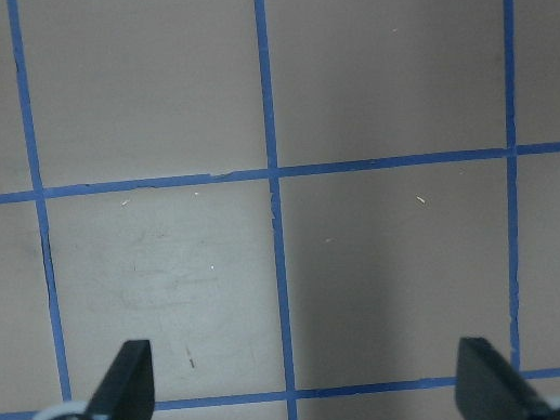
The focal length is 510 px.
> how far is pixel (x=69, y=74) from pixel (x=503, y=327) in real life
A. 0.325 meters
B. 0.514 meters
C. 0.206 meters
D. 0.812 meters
B
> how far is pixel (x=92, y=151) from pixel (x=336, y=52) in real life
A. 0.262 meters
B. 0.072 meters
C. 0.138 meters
A
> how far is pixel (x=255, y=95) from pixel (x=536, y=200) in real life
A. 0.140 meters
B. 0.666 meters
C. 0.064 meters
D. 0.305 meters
D
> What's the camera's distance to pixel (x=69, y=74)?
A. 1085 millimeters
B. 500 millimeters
B
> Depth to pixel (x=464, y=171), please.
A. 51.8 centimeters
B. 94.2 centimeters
A
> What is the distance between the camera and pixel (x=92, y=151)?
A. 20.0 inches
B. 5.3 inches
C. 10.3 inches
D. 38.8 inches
A
